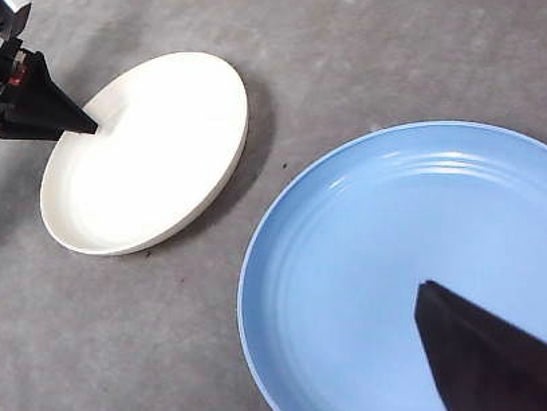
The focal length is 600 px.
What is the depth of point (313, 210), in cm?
38.6
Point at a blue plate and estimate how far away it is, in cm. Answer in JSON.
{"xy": [476, 208], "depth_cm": 34.1}
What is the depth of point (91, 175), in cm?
53.2
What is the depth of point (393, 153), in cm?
37.7
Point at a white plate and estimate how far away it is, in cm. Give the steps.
Location: (122, 186)
Opposite edges: (59, 242), (232, 69)
Apparent span = sqrt((232 - 59)^2 + (242 - 69)^2) = 245 px
Actual span ≈ 19.3 cm
Distance from the camera = focal length * actual span / apparent span = 600 * 19.3 / 245 = 47.3 cm
